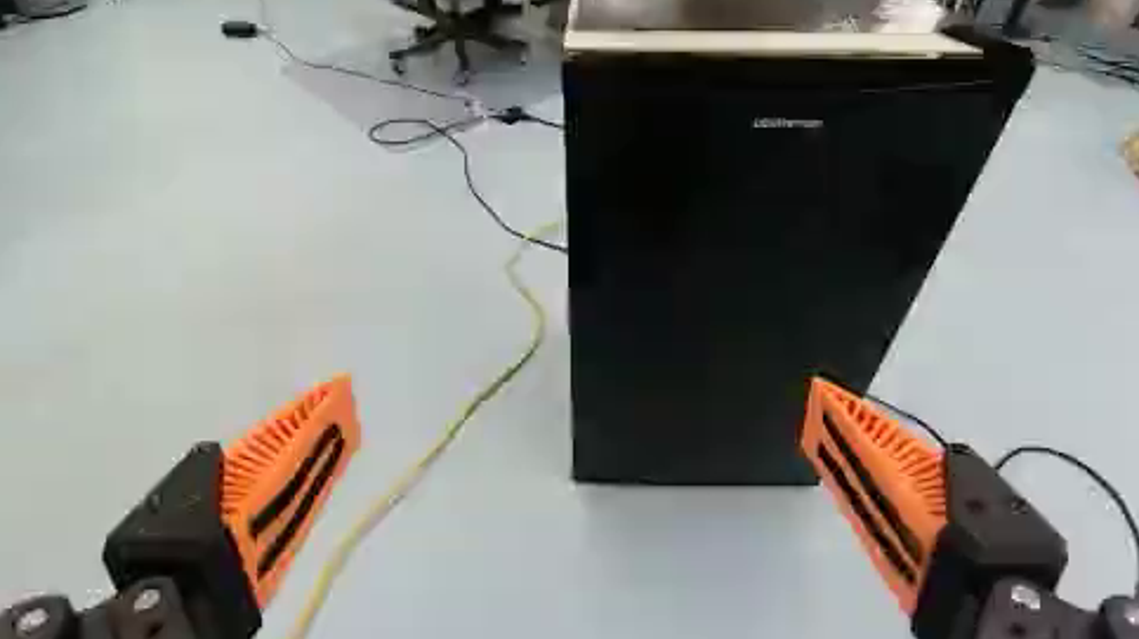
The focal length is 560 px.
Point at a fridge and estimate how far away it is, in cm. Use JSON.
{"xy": [774, 265], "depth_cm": 69.0}
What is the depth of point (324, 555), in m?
0.95
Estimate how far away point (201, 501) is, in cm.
12.3
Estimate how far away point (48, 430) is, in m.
1.15
